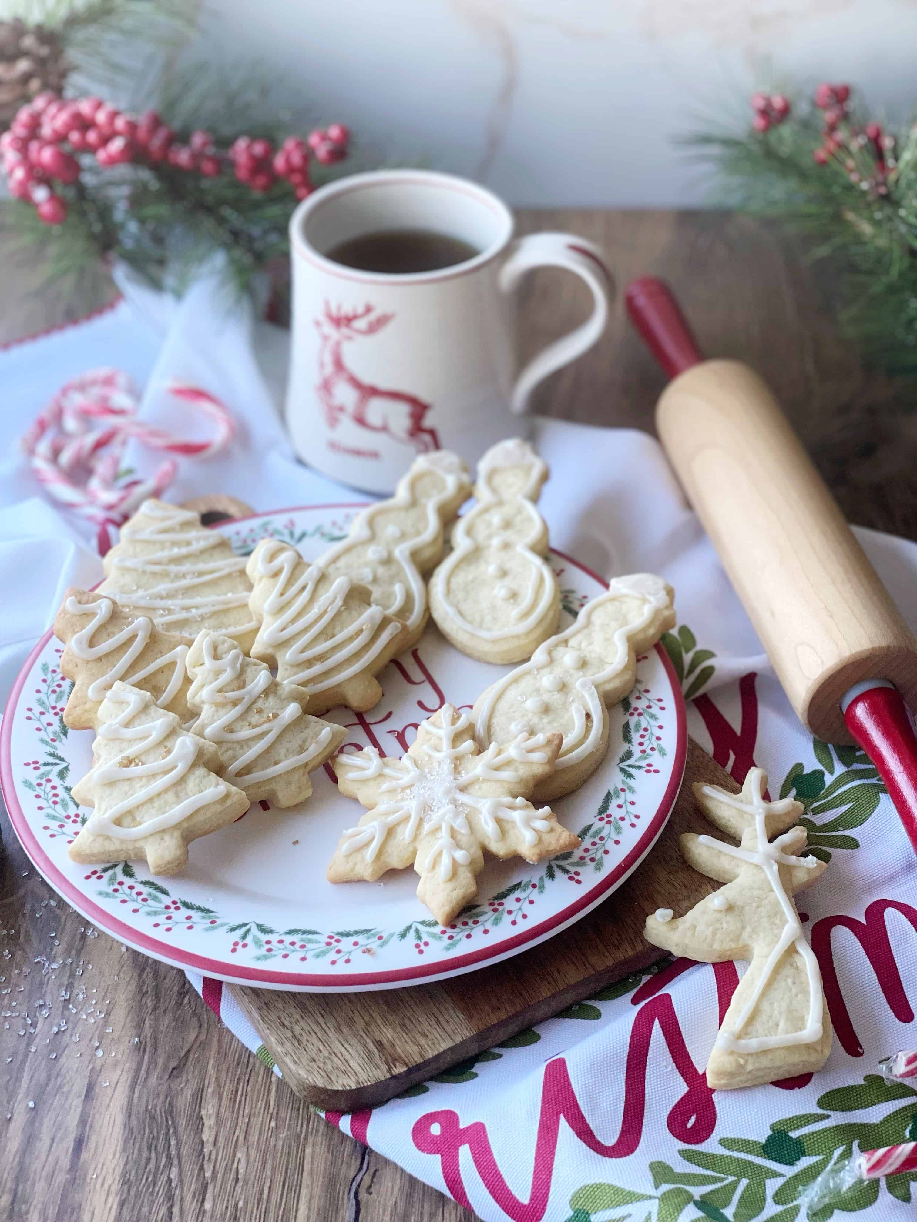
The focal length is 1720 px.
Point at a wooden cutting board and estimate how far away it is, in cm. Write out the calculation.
Location: (479, 1000)
Edge pixels: (289, 1084), (736, 791)
Apparent size = sqrt((736 - 289)^2 + (1084 - 791)^2) = 534 px
True size: about 15.9 cm
Depth = focal length * true size / apparent size = 1720 * 15.9 / 534 = 51.2 cm
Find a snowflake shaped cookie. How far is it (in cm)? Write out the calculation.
Location: (448, 809)
Edge pixels: (342, 836), (553, 768)
Apparent size = sqrt((553 - 342)^2 + (836 - 768)^2) = 222 px
True size: about 6.7 cm
Depth = focal length * true size / apparent size = 1720 * 6.7 / 222 = 51.9 cm
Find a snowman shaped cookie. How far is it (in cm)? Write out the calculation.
Location: (577, 678)
Edge pixels: (482, 749), (660, 578)
Apparent size = sqrt((660 - 482)^2 + (749 - 578)^2) = 247 px
True size: about 8.1 cm
Depth = focal length * true size / apparent size = 1720 * 8.1 / 247 = 56.4 cm
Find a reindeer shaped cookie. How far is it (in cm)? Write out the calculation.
Location: (754, 934)
Edge pixels: (750, 770), (772, 1080)
Apparent size = sqrt((772 - 750)^2 + (1080 - 770)^2) = 311 px
True size: about 9.3 cm
Depth = focal length * true size / apparent size = 1720 * 9.3 / 311 = 51.4 cm
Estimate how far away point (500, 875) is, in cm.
52.2
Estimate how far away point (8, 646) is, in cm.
61.7
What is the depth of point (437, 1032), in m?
0.51
